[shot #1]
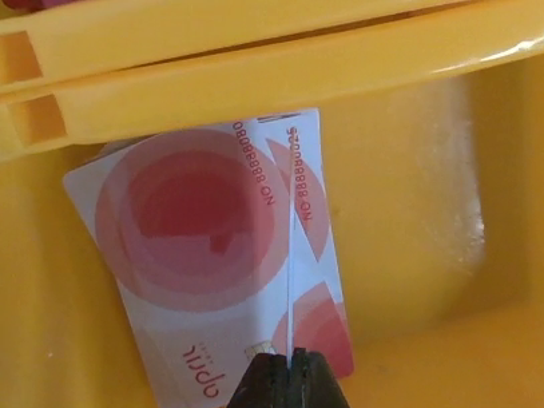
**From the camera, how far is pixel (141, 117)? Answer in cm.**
8.3 cm

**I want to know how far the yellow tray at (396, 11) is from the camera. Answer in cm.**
8.0 cm

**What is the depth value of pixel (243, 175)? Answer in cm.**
14.5 cm

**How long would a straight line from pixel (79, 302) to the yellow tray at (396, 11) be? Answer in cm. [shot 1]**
11.0 cm

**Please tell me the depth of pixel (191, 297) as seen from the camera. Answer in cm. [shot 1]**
15.5 cm

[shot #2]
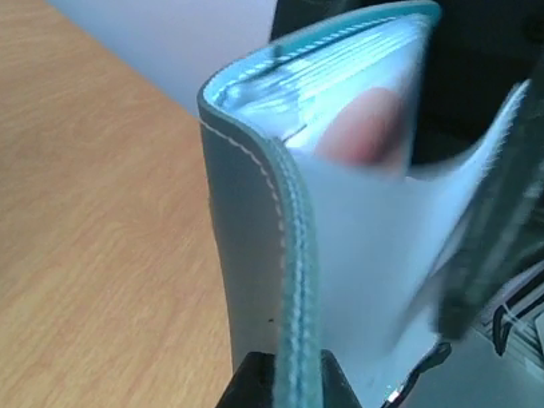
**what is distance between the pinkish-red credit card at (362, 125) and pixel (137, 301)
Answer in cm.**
38.0 cm

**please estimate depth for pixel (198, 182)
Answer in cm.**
63.8 cm

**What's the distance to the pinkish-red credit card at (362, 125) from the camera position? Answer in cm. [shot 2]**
11.7 cm

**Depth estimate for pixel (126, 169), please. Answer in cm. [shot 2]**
57.3 cm

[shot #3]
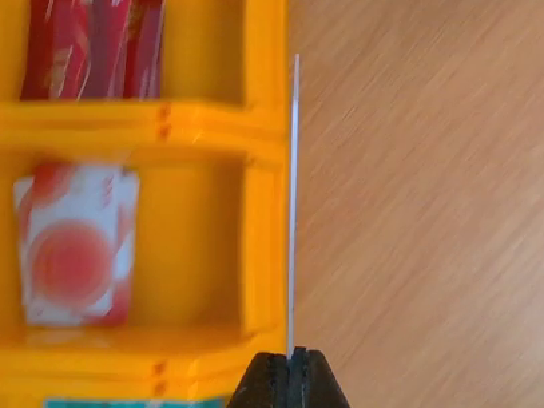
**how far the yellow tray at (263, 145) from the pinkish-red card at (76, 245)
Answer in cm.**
12.8 cm

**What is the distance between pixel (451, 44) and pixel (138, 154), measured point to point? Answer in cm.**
19.8 cm

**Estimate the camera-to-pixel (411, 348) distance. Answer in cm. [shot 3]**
31.3 cm

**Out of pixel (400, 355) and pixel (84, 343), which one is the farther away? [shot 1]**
pixel (400, 355)

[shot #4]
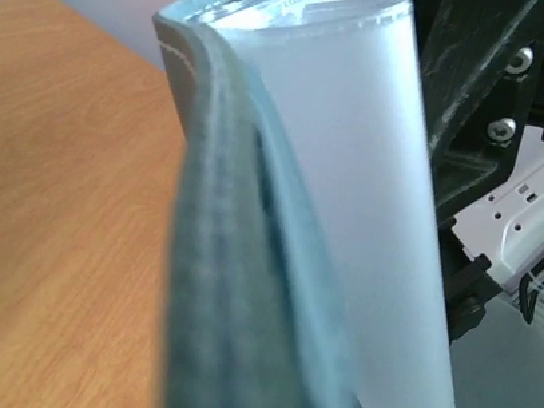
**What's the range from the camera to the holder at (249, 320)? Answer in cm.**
7.3 cm

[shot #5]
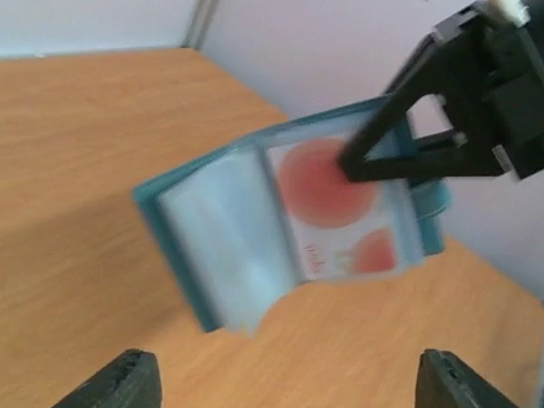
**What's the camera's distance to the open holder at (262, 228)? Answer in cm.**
29.6 cm

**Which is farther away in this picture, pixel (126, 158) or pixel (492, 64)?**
pixel (126, 158)

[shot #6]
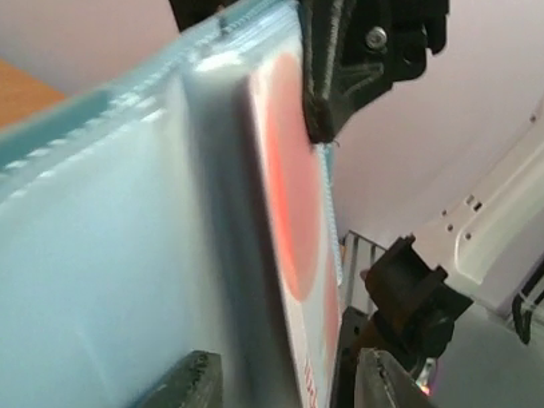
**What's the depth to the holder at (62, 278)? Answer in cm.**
6.3 cm

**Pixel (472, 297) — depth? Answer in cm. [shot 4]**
43.9 cm

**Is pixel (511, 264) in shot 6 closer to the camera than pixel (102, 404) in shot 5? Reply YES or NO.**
NO

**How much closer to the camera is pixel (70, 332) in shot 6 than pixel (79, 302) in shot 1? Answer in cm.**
7.8 cm

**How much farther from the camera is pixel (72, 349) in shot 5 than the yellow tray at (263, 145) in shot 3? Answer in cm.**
9.6 cm

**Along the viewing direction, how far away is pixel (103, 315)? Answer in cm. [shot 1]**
15.3 cm

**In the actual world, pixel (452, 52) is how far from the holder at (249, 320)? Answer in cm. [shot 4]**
7.2 cm

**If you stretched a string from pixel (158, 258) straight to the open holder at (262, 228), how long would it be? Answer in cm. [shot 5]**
21.2 cm

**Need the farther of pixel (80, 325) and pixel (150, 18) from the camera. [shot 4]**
pixel (150, 18)

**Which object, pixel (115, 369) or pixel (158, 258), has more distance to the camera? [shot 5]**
pixel (158, 258)

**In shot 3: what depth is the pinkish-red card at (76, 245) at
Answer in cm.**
31.1 cm

